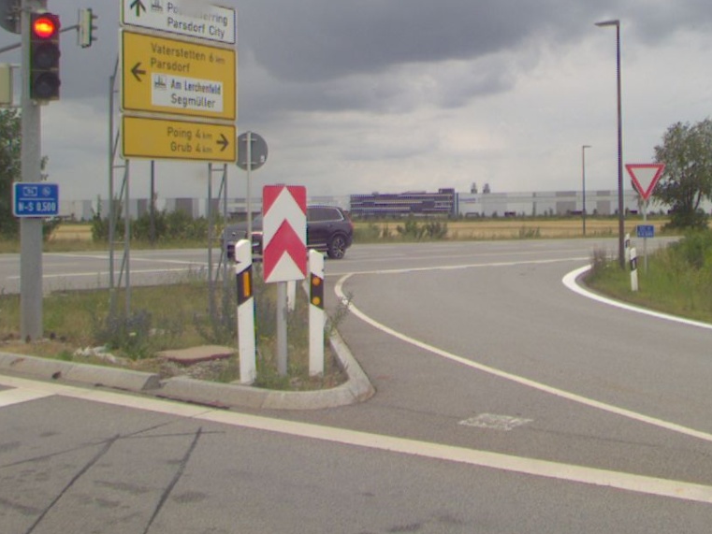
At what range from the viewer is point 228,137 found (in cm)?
1385

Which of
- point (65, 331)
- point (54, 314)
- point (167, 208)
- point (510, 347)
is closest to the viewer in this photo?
point (510, 347)

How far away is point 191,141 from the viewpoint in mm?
13309

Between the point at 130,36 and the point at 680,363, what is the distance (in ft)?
26.6

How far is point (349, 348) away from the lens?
971 centimetres

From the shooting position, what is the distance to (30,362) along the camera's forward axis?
8.52 meters

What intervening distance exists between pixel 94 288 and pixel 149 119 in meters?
5.21

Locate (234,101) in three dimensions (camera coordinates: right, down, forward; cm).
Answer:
(-182, -241, 1387)

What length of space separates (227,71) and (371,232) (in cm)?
4090

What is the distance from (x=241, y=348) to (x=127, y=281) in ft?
40.3

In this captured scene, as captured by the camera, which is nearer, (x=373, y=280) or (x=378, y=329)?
(x=378, y=329)

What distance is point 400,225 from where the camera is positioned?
60449 mm

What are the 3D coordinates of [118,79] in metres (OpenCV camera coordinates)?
(-3.22, -2.46, 12.60)

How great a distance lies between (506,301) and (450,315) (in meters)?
3.51

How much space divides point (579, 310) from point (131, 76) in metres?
8.39

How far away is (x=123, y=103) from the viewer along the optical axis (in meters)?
12.1

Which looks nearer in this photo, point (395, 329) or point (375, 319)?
point (395, 329)

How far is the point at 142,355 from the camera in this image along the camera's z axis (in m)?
8.45

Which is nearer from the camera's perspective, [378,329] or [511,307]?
[378,329]

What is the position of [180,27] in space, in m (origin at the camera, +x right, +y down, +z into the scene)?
(-2.49, -3.28, 13.05)

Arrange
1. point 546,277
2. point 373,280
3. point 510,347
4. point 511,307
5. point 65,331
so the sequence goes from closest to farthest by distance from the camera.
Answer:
point 510,347 < point 65,331 < point 511,307 < point 373,280 < point 546,277

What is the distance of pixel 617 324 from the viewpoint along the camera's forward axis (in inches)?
538

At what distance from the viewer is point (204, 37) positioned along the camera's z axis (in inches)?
528
